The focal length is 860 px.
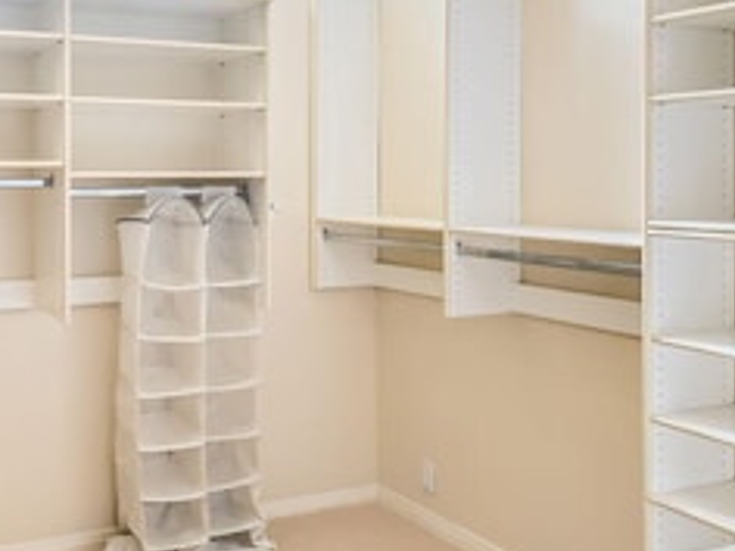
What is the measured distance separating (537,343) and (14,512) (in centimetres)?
197

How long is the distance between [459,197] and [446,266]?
0.77 feet

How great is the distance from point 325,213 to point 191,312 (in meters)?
0.81

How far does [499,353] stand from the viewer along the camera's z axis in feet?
11.0

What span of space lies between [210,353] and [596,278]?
1.35m

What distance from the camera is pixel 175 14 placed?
10.6 ft

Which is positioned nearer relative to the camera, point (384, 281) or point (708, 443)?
point (708, 443)

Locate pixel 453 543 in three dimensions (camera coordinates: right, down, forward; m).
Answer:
(0.28, 1.01, 3.58)

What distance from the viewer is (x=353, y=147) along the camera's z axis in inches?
147

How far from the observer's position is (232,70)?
11.0 ft

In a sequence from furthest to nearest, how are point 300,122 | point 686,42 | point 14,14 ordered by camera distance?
point 300,122
point 14,14
point 686,42

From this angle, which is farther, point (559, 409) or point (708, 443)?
point (559, 409)

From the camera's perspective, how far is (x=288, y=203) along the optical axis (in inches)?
143

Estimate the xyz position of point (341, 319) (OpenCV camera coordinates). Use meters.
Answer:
(-0.15, 0.18, 3.85)

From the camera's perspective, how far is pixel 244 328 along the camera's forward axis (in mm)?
3246

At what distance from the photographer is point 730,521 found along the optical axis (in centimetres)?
229

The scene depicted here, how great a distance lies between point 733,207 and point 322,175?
1593mm

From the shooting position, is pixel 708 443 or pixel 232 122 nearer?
pixel 708 443

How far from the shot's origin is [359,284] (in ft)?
12.5

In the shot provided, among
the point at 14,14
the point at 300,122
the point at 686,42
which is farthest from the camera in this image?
the point at 300,122

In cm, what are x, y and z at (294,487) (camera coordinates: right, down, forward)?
(-34, 88, 377)

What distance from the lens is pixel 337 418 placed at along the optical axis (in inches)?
152

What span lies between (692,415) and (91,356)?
199 cm
